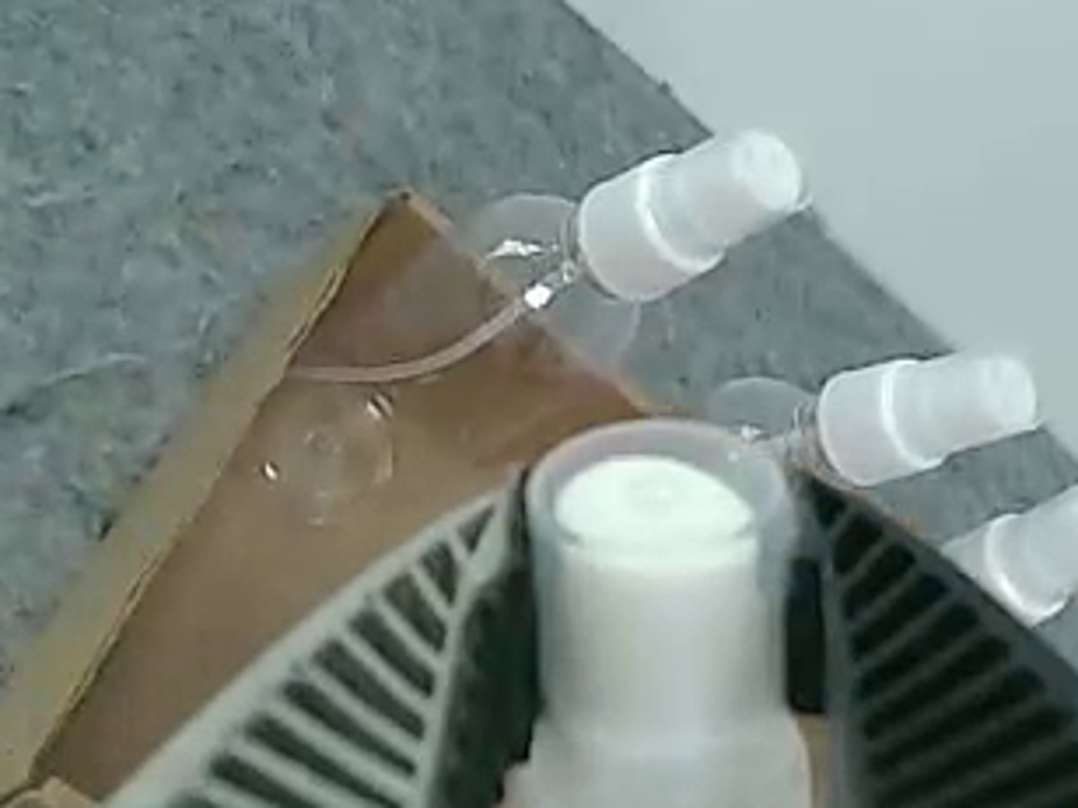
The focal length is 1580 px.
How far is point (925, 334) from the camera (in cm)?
59.6
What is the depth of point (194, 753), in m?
0.098
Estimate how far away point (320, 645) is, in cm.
10.9
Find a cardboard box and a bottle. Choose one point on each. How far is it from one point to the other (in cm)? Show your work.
Cardboard box: pixel (176, 603), depth: about 31.9 cm
Bottle: pixel (883, 421), depth: about 30.9 cm
Difference in the image plane: about 14.6 cm
Depth difference = 31.9 - 30.9 = 1.0 cm
Straight-line distance = sqrt(difference in the image plane^2 + depth difference^2) = sqrt(14.6^2 + 1.0^2) = 14.6 cm
